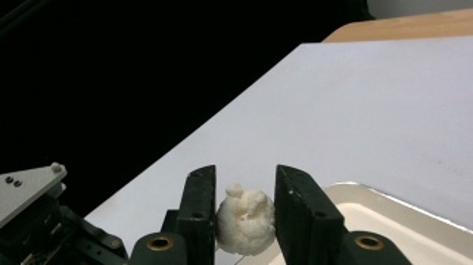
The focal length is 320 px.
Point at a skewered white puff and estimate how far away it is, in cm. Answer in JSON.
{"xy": [246, 230], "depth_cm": 8.6}
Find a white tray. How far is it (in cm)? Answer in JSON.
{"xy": [461, 261], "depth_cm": 18.4}
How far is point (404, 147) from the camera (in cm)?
27.4
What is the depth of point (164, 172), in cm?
50.0
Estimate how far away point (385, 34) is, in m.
0.48
